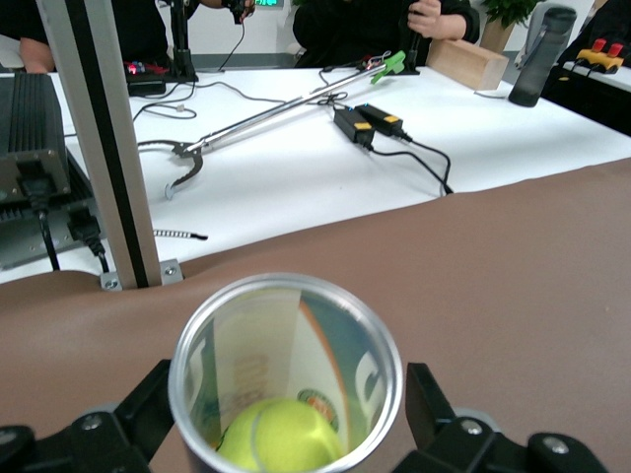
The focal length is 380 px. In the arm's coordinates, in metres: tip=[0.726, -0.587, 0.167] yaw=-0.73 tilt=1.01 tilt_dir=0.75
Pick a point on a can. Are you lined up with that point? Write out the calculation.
Can: at (286, 340)
Spot straight below the gripper: (291, 406)
Gap right in the picture ≈ -0.005 m
Gap up in the picture ≈ 0.019 m
Picture right, in the arm's axes = (cos(yaw), sin(yaw)) = (cos(-0.73), sin(-0.73)) = (0.745, -0.667)
Picture up, in the arm's axes = (-sin(yaw), cos(yaw)) = (0.667, 0.745)
Move = gap right × picture right + gap up × picture up = -0.005 × (0.745, -0.667) + 0.019 × (0.667, 0.745) = (0.009, 0.017) m
Goal = tip + move = (0.726, -0.587) + (0.009, 0.017) = (0.735, -0.570) m
Distance to move = √(0.009² + 0.017²) = 0.019 m
Lined up (within 0.02 m)? 0.019 < 0.02, so yes
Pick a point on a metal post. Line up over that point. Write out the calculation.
Metal post: at (99, 149)
Spot straight below the gripper: (291, 406)
Gap right in the picture ≈ -0.156 m
Gap up in the picture ≈ 0.179 m
Picture right, in the arm's axes = (cos(yaw), sin(yaw)) = (cos(-0.73), sin(-0.73)) = (0.745, -0.667)
Picture up, in the arm's axes = (-sin(yaw), cos(yaw)) = (0.667, 0.745)
Move = gap right × picture right + gap up × picture up = -0.156 × (0.745, -0.667) + 0.179 × (0.667, 0.745) = (0.003, 0.237) m
Goal = tip + move = (0.726, -0.587) + (0.003, 0.237) = (0.729, -0.350) m
Distance to move = √(0.003² + 0.237²) = 0.237 m
Lined up to begin with (within 0.02 m)? 0.237 ≥ 0.02, so no
